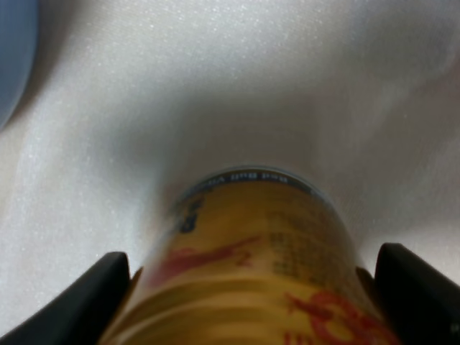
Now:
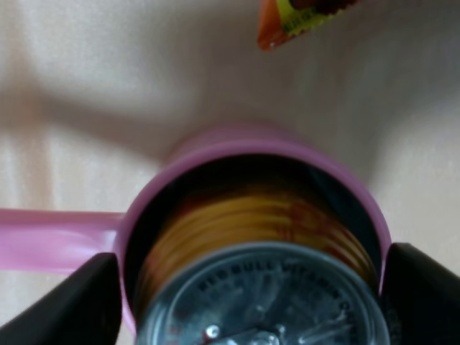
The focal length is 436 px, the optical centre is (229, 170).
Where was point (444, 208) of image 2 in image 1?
out of view
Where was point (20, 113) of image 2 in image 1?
out of view
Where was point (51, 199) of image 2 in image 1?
out of view
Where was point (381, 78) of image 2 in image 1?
out of view
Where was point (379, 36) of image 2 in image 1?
out of view
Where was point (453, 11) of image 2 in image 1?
out of view
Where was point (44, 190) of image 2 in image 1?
out of view
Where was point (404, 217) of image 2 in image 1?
out of view
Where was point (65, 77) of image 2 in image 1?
out of view
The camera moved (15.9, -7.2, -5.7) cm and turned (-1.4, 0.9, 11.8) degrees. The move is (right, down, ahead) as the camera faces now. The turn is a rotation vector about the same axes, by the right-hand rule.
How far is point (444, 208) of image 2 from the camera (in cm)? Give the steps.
In image 1: out of view, so can't triangulate
Depth: about 19.0 cm
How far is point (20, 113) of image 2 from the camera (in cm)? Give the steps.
In image 1: out of view, so can't triangulate
Depth: about 17.6 cm
